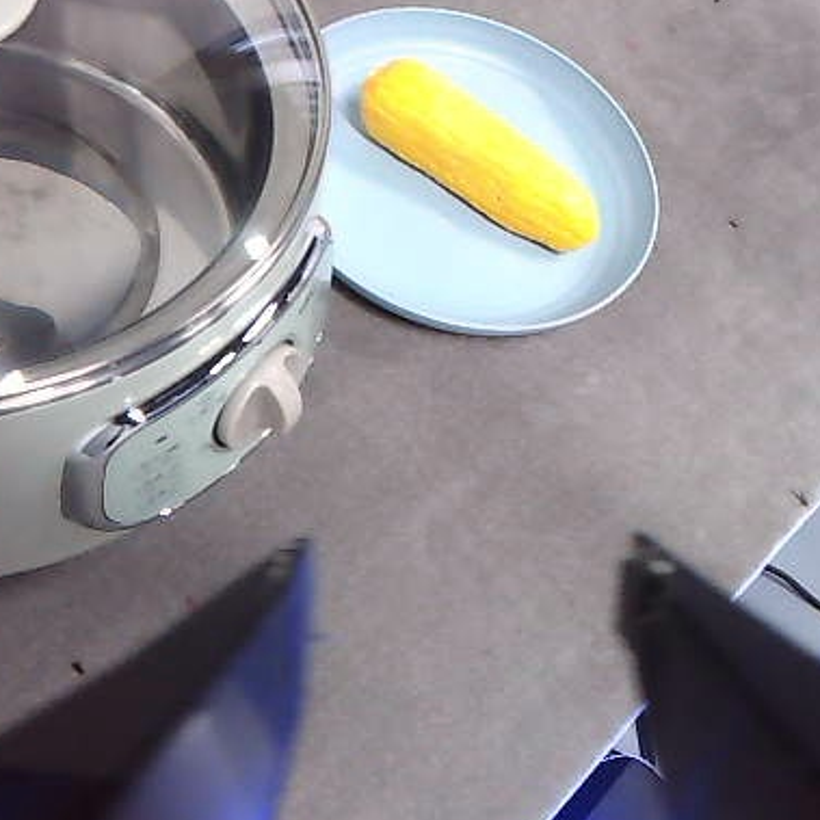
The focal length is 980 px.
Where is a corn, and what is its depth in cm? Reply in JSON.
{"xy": [420, 115], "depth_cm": 46.5}
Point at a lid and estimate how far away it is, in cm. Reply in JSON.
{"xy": [7, 219], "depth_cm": 37.7}
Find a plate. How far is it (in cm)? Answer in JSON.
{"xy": [425, 256], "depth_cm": 46.2}
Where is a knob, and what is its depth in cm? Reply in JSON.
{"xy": [262, 407], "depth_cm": 31.7}
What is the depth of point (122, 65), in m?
0.38
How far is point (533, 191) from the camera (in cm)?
46.5
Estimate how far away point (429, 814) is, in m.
0.35
